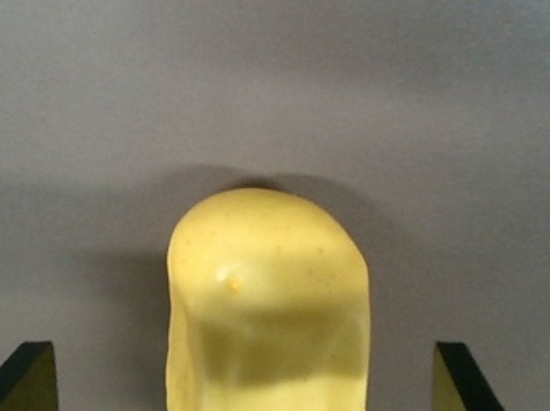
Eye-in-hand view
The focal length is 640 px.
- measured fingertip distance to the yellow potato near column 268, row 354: 3.0 centimeters
